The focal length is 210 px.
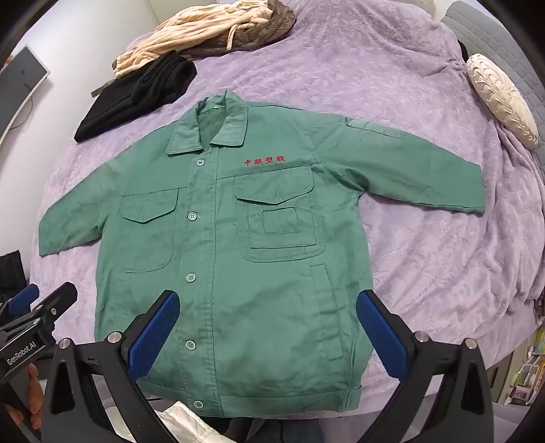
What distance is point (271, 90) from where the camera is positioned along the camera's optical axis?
436 mm

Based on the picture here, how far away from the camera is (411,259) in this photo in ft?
0.95

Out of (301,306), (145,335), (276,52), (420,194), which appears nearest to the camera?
(145,335)

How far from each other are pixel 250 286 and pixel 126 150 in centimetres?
45.3

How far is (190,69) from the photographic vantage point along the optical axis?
19.36 inches

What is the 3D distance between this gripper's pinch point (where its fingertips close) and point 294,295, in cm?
16.5

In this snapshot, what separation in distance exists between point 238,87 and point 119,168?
37.1 cm

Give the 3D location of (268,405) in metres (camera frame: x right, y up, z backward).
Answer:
(0.002, -0.260, -0.235)

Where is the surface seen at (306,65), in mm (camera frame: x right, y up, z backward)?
(114, 481, -455)

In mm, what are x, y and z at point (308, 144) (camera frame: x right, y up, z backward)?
(77, 164, -365)

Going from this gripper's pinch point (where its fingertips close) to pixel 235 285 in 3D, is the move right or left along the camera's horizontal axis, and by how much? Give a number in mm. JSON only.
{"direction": "left", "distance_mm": 47}

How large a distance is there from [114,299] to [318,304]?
367 mm

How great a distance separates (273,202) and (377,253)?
19.2 cm

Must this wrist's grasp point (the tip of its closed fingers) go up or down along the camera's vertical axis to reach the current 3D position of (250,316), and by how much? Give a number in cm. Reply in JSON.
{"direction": "down", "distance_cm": 8.3}

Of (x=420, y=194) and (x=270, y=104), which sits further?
(x=270, y=104)

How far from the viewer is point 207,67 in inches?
20.03

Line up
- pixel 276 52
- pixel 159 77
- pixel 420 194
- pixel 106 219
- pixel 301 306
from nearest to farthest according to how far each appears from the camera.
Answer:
pixel 301 306 < pixel 420 194 < pixel 106 219 < pixel 159 77 < pixel 276 52

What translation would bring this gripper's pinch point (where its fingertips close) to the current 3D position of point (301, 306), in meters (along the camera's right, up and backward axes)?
(0.047, -0.067, -0.143)

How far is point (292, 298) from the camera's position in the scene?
280 millimetres

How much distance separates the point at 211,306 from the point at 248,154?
27.3cm

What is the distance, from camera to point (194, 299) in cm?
28.7

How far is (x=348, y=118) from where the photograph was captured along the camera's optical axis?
1.254ft

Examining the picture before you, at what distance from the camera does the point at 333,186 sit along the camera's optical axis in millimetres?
339

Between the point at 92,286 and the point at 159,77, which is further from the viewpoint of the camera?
the point at 159,77

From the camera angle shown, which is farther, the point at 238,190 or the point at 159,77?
the point at 159,77

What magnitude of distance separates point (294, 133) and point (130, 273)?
16.25 inches

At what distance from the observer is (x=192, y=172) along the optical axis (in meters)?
0.38
